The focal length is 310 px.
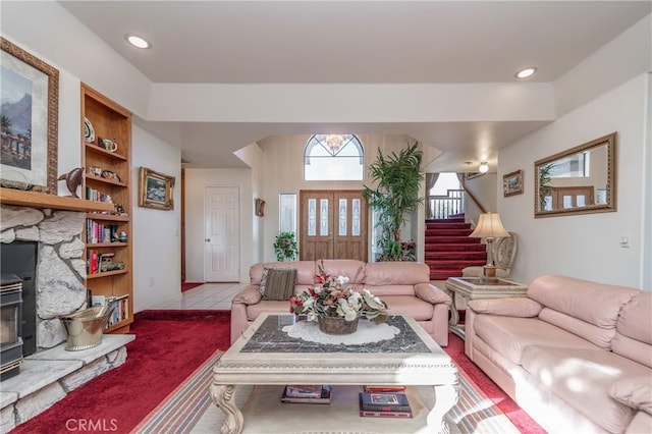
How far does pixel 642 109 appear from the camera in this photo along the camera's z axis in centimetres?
245

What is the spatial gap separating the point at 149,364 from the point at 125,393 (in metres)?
0.47

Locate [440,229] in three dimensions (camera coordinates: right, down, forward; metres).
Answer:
(2.79, 0.31, 7.50)

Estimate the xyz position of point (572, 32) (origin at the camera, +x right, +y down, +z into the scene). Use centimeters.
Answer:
(198, -149, 248)

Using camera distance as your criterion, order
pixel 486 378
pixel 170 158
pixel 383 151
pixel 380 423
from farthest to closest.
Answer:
1. pixel 383 151
2. pixel 170 158
3. pixel 486 378
4. pixel 380 423

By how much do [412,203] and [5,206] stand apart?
5074 mm

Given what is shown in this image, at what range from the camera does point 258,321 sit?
7.28ft

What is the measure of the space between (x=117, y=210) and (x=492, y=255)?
16.4 ft

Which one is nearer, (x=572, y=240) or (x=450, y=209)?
(x=572, y=240)

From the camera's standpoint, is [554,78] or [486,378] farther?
[554,78]

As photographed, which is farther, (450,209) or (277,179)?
(450,209)

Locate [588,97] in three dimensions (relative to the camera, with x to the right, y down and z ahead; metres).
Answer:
(2.53, -1.16, 2.98)

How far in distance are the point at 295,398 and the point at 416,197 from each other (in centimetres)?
481

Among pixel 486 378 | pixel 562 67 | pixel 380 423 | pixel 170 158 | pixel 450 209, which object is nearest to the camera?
pixel 380 423

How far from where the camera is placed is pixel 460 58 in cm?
290

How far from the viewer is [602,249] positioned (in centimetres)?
281

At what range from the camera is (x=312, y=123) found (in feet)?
11.9

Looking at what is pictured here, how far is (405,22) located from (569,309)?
8.00ft

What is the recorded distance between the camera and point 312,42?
8.75 feet

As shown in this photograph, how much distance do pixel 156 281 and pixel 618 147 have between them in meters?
5.20

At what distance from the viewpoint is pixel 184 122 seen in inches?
140

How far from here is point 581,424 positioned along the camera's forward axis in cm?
145

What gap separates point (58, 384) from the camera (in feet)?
6.64
